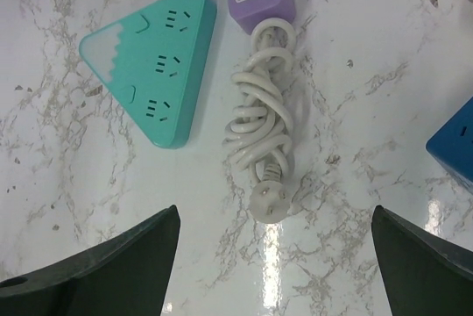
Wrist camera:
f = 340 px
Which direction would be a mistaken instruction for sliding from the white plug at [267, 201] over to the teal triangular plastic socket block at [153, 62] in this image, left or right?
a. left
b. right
b
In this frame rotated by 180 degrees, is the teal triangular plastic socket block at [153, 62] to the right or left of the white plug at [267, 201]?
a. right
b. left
a
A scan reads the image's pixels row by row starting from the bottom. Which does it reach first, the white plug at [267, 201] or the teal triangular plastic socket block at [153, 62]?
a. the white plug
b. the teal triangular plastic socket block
a
